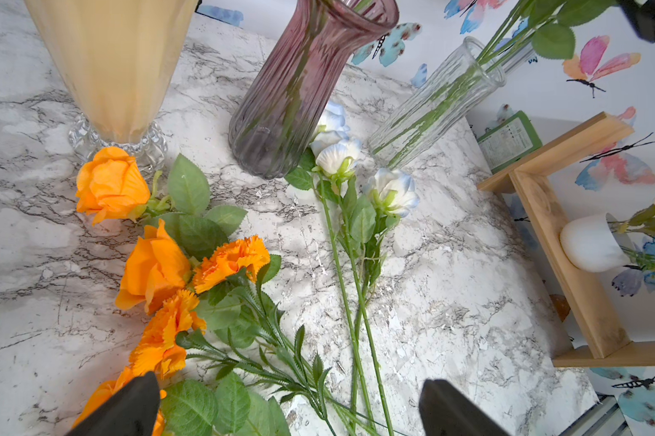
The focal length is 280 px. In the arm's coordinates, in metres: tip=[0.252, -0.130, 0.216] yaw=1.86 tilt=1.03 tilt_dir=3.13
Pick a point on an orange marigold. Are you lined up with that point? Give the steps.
Orange marigold: pixel (240, 254)
Where the gripper would land if lowered vertically: (195, 391)
Error right in the picture ≈ 0.016 m
Error up in the picture ≈ 0.100 m
Picture right, in the arm's axes = (cos(yaw), sin(yaw)) = (cos(1.86), sin(1.86)) = (-0.285, 0.958)
Picture up, in the arm's axes = (-sin(yaw), cos(yaw)) = (-0.958, -0.285)
Move = error right × picture right + error up × picture up = 0.016 × (-0.285, 0.958) + 0.100 × (-0.958, -0.285) = (-0.100, -0.013) m
Target = tip + move = (0.252, -0.130) + (-0.100, -0.013) = (0.152, -0.143) m
Length of the move = √((-0.100)² + (-0.013)²) = 0.101 m
Lined up (within 0.02 m)? 0.101 ≥ 0.02, so no
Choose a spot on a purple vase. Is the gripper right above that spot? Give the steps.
Purple vase: pixel (274, 119)
Where the gripper would land if lowered vertically: (195, 391)
Error right in the picture ≈ 0.036 m
Error up in the picture ≈ 0.245 m
Picture right, in the arm's axes = (cos(yaw), sin(yaw)) = (cos(1.86), sin(1.86)) = (-0.285, 0.958)
Picture up, in the arm's axes = (-sin(yaw), cos(yaw)) = (-0.958, -0.285)
Move = error right × picture right + error up × picture up = 0.036 × (-0.285, 0.958) + 0.245 × (-0.958, -0.285) = (-0.245, -0.035) m
Target = tip + move = (0.252, -0.130) + (-0.245, -0.035) = (0.007, -0.165) m
Length of the move = √((-0.245)² + (-0.035)²) = 0.247 m
Lined up (within 0.02 m)? 0.247 ≥ 0.02, so no
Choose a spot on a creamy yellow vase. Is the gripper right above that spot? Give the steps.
Creamy yellow vase: pixel (111, 21)
Where the gripper would land if lowered vertically: (195, 391)
Error right in the picture ≈ -0.097 m
Error up in the picture ≈ 0.174 m
Picture right, in the arm's axes = (cos(yaw), sin(yaw)) = (cos(1.86), sin(1.86)) = (-0.285, 0.958)
Picture up, in the arm's axes = (-sin(yaw), cos(yaw)) = (-0.958, -0.285)
Move = error right × picture right + error up × picture up = -0.097 × (-0.285, 0.958) + 0.174 × (-0.958, -0.285) = (-0.139, -0.143) m
Target = tip + move = (0.252, -0.130) + (-0.139, -0.143) = (0.113, -0.273) m
Length of the move = √((-0.139)² + (-0.143)²) = 0.199 m
Lined up (within 0.02 m)? 0.199 ≥ 0.02, so no
